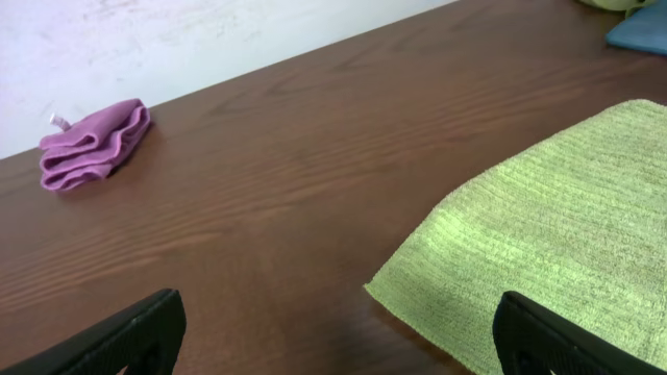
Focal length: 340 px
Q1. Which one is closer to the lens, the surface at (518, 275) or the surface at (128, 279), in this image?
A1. The surface at (518, 275)

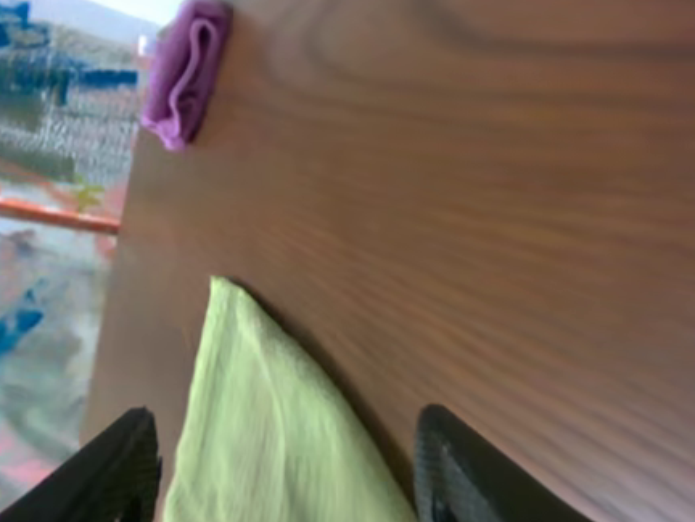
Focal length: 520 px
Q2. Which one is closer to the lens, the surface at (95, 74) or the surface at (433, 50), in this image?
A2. The surface at (433, 50)

